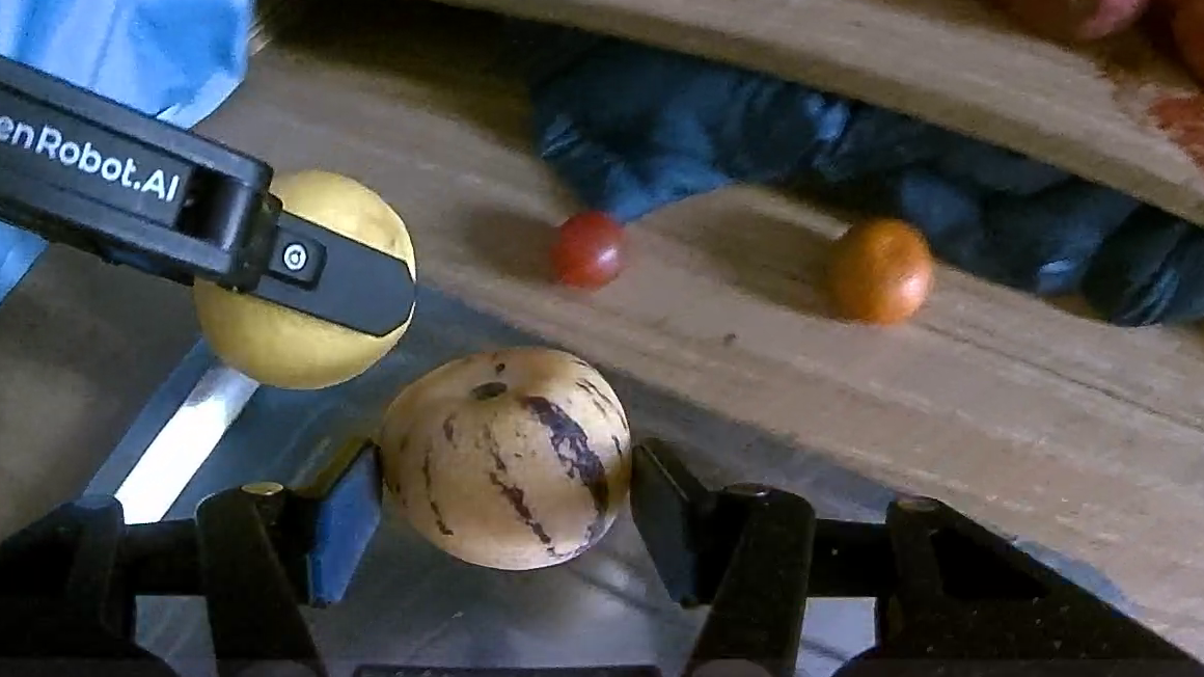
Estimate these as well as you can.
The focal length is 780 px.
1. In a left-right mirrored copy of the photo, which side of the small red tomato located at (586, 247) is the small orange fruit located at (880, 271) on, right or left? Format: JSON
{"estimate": "left"}
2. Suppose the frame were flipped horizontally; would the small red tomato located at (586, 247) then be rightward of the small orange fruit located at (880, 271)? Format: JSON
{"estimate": "yes"}
